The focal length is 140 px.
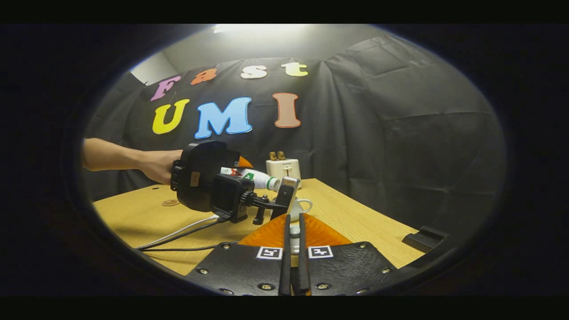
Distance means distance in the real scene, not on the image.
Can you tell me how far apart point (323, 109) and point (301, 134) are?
0.800ft

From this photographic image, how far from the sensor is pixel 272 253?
6.4cm

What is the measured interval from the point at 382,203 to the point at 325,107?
73.6cm

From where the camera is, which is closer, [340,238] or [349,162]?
[340,238]

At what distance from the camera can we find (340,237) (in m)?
0.085

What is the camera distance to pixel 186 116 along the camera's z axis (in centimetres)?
64.7

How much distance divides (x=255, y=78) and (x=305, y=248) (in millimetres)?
998

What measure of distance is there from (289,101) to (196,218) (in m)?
0.827

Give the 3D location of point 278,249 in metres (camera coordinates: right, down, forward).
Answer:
(-0.004, 0.055, 0.069)

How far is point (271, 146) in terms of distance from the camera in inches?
29.64

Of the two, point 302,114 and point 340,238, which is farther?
point 302,114

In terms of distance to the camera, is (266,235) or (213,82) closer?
(266,235)

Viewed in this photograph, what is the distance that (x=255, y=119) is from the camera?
71.5 cm

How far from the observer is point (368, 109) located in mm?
569

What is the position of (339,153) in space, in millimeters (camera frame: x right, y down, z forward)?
(330, -120, 755)

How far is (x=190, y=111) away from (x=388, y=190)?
134.7 cm

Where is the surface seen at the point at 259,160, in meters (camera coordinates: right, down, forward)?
(-0.142, -0.064, 0.747)

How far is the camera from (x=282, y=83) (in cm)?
70.7

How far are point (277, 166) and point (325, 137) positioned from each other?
0.418m

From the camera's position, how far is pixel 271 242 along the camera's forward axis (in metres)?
0.084

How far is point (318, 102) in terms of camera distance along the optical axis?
0.738 metres
